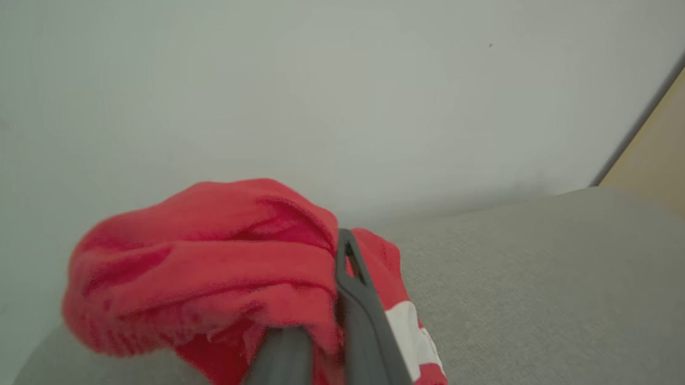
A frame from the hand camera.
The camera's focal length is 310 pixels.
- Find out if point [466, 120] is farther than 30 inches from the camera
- no
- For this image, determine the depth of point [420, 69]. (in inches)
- 14.3 inches
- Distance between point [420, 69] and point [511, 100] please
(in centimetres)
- 19.3 centimetres
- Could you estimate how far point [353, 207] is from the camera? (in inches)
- 17.7 inches
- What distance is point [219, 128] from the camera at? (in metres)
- 0.296 metres
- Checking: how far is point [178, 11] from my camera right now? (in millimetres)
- 233 millimetres
